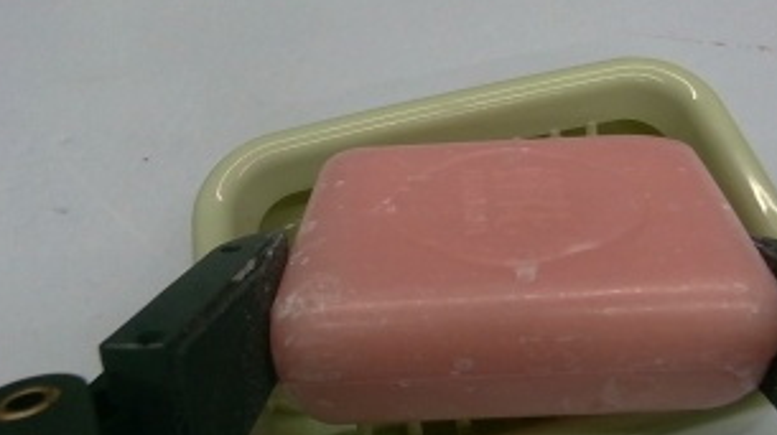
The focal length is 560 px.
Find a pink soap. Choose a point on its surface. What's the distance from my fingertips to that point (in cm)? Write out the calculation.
Where the fingertips would meet: pixel (505, 268), depth ≈ 11.4 cm
Pink soap: pixel (528, 276), depth ≈ 7.6 cm
Forward = object depth − fingertip depth = 7.6 − 11.4 = -3.8 cm
Right of the fingertips ≈ 0.0 cm
Down from the fingertips ≈ -0.1 cm
Total distance = √(forward² + right² + down²) = √((-3.8)² + 0.0² + (-0.1)²) = 3.8 cm
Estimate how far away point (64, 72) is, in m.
0.18
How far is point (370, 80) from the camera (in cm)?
17.7
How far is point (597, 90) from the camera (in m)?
0.13
